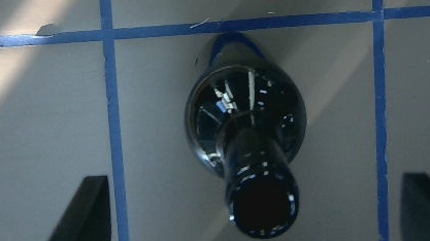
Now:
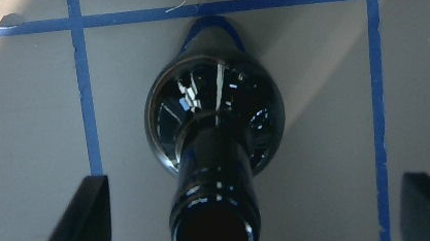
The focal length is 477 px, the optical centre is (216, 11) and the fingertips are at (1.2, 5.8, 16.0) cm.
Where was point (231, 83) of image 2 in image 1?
[261, 89]
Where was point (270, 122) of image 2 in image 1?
[294, 125]
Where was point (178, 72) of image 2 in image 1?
[214, 79]
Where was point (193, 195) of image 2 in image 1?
[243, 173]
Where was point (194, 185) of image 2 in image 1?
[243, 166]
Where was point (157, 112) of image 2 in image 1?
[196, 114]
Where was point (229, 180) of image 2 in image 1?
[273, 160]
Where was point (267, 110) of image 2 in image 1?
[292, 115]
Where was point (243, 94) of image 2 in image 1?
[273, 98]
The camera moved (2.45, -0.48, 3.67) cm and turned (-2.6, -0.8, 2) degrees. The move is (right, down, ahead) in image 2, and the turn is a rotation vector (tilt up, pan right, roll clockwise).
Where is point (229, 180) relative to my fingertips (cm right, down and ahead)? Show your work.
Same point in image 1: (273, 160)
Lens distortion: small
Without the rotation = (273, 160) rotated by (2.6, 0.8, -2) degrees = (284, 135)
Parallax in x = 284 - 229 = 55 px
Pixels from centre = 284 - 216 = 68 px
Depth = (focal length · move right - pixels from centre · move ahead) / parallax = (477 · 2.45 - 68 · 3.67) / 55 = (1168.65 - 249.56) / 55 = 919.09 / 55 = 16.7 cm
Right of the camera = (x - centre x) · depth / focal length = (229 - 216) · 16.7 / 477 = 0.5 cm
Down from the camera = (y - centre y) · depth / focal length = (180 - 11) · 16.7 / 477 = 5.9 cm
From the fingertips = (right, down, depth) - fingertips = (0.5, 5.9, 16.7) - (1.2, 5.8, 16.0) = (-0.7, 0.1, 0.7) cm
Is that point where the fingertips would close? maybe
